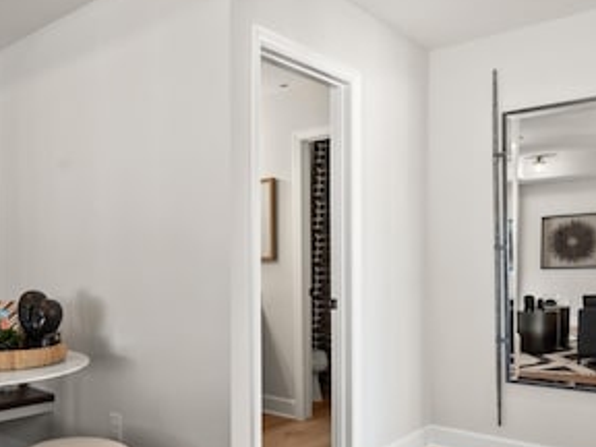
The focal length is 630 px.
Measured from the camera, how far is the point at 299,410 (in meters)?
4.57

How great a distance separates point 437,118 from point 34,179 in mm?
2438

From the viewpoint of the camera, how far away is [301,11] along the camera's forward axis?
2989mm

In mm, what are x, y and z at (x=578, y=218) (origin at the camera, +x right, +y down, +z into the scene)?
(1442, -7, 3725)

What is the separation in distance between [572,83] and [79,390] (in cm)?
304

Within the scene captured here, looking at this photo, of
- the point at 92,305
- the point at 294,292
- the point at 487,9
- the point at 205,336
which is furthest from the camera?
the point at 294,292

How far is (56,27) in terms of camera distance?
323 centimetres

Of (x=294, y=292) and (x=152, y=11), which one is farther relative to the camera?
(x=294, y=292)

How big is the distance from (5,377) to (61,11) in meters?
1.95

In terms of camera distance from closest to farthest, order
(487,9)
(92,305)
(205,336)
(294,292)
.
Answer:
(205,336)
(92,305)
(487,9)
(294,292)

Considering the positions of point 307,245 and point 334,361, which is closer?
point 334,361

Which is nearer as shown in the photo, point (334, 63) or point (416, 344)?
point (334, 63)

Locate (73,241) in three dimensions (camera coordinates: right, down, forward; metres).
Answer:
(-1.15, 0.09, 3.07)

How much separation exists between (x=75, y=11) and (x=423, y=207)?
2302 mm

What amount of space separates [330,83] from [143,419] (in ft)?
6.09

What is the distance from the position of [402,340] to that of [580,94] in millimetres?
1584

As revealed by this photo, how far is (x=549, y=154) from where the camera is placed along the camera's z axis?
12.6 ft

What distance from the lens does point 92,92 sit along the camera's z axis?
3.01 metres

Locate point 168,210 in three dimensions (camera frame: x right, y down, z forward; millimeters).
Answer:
(-559, -56, 2656)

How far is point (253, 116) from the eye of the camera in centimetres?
260

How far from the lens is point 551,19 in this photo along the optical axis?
12.5 feet

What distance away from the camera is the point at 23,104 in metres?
3.41

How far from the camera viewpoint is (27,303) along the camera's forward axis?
7.59 ft
